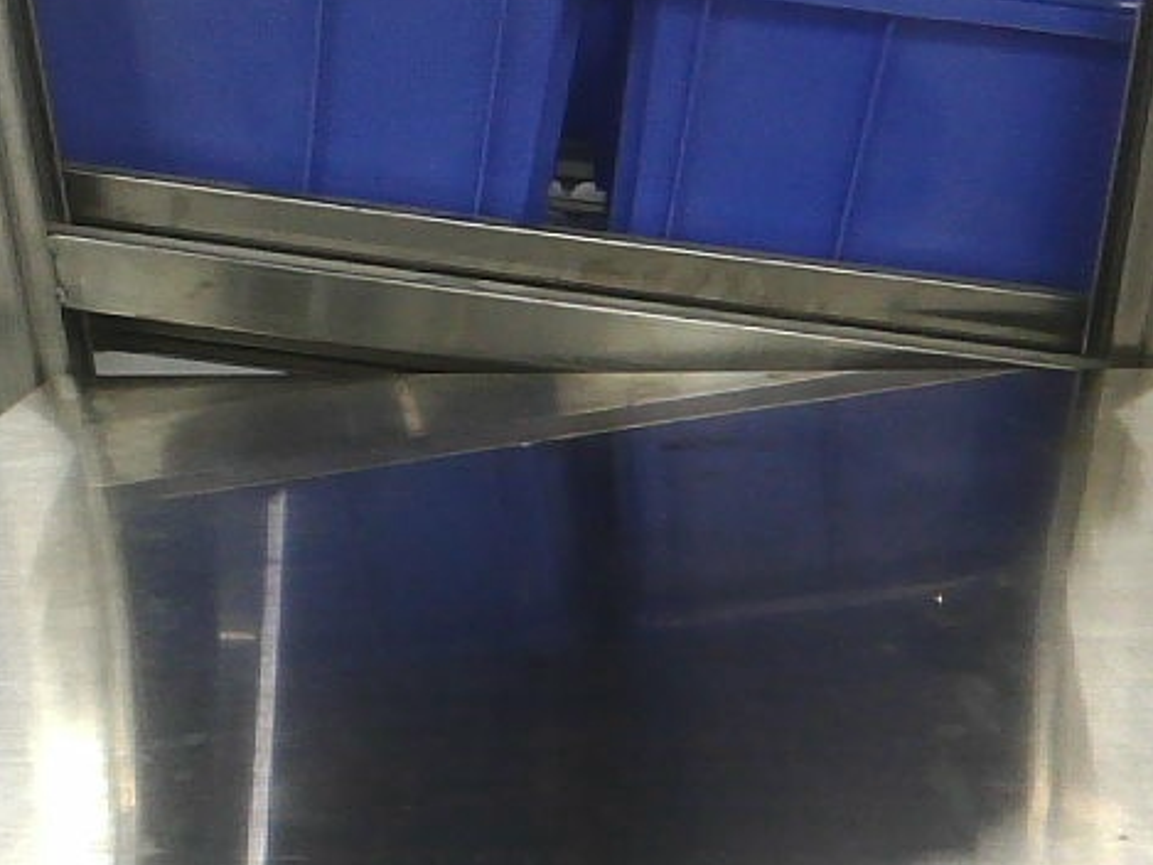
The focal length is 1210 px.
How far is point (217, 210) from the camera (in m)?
0.679
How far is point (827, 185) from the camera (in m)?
0.702
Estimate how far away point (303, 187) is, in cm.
70.9
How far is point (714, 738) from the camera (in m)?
0.336
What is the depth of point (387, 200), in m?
0.709
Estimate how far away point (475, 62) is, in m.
0.679
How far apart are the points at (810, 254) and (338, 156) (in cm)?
28.3
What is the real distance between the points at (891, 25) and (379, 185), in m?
0.298
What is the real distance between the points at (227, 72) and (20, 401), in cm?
22.0
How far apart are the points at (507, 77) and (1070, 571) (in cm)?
43.3
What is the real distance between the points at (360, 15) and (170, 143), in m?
0.133
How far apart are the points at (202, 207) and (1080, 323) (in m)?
0.499
